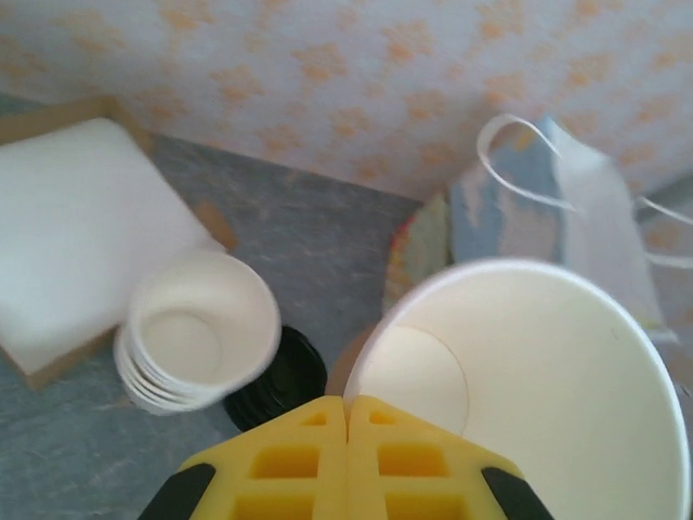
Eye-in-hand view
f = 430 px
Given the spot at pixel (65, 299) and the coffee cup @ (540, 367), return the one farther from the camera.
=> The spot at pixel (65, 299).
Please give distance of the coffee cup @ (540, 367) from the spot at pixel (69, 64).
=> About 0.512 metres.
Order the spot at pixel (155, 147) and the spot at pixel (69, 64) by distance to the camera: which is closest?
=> The spot at pixel (69, 64).
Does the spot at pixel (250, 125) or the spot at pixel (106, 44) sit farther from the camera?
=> The spot at pixel (250, 125).
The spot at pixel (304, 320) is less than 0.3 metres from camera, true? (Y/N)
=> N.
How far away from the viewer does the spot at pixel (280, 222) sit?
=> About 0.540 metres.
